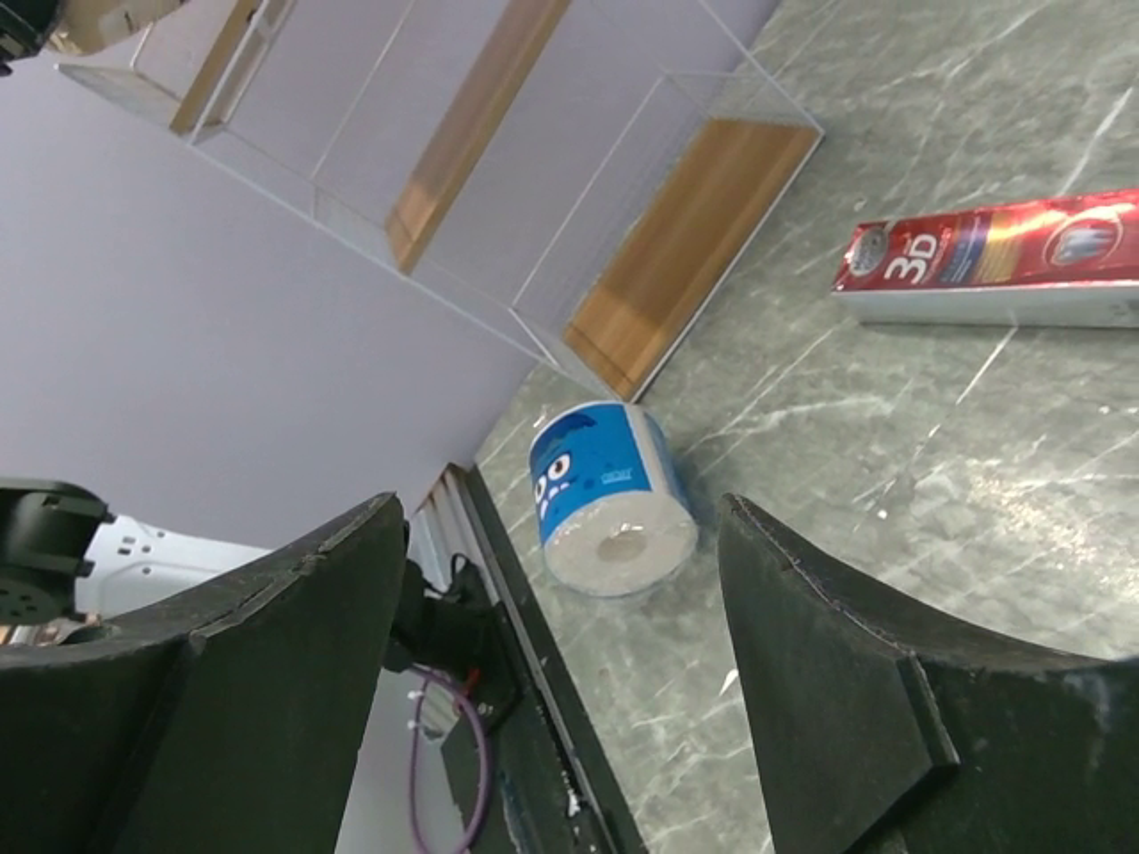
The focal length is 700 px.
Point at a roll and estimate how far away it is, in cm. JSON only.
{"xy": [614, 520], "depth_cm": 46.5}
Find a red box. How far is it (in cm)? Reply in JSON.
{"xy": [1054, 262], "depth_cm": 35.0}
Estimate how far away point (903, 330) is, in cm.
45.4
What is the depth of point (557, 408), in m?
0.771
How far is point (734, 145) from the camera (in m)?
0.694
